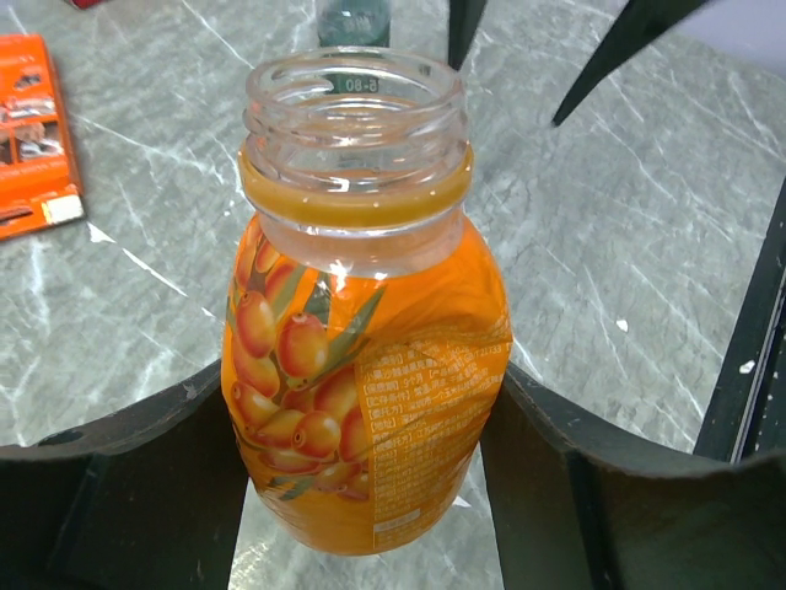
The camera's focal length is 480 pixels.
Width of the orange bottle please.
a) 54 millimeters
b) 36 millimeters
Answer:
a)
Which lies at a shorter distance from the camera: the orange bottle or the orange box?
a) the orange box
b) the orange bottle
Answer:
b)
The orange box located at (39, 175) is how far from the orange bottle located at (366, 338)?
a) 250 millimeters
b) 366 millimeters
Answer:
b)
